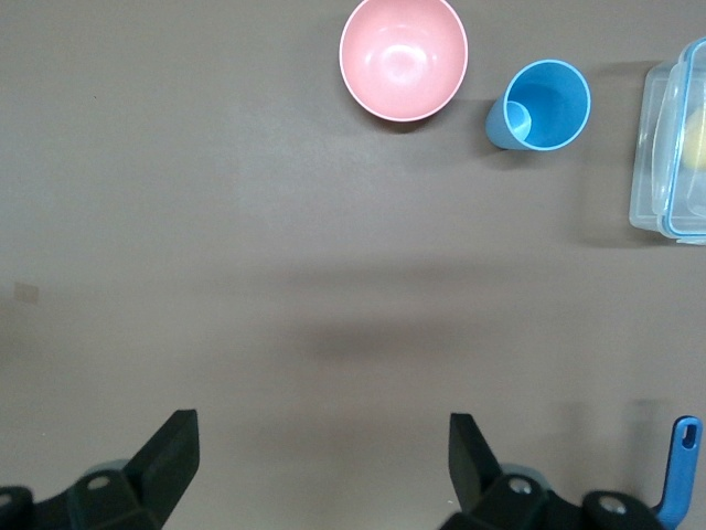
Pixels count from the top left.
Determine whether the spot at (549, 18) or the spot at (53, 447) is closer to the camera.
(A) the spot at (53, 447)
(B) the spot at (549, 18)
B
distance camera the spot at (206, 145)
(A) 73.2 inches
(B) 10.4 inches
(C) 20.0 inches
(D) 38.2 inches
C
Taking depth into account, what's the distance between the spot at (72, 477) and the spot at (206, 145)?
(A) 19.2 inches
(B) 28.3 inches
A
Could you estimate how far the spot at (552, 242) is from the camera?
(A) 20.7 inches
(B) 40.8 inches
A
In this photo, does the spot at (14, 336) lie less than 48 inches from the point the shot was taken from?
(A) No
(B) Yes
B
